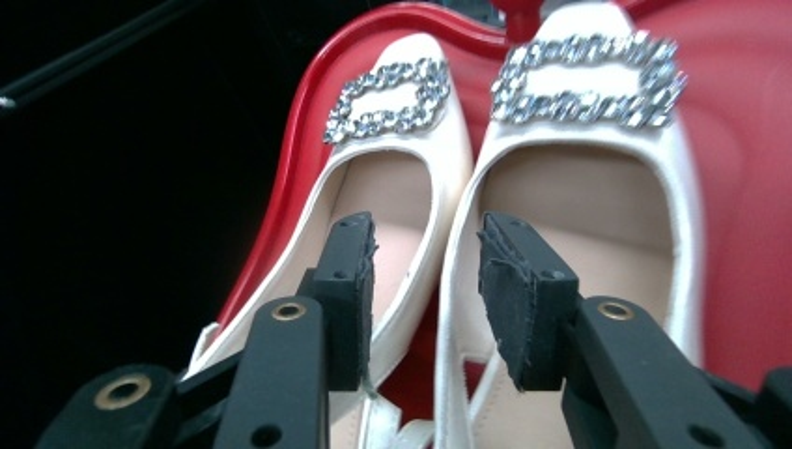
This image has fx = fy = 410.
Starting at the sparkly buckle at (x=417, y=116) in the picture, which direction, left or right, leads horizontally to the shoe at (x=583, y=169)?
Right.

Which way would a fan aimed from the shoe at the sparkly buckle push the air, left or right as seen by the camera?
Left.

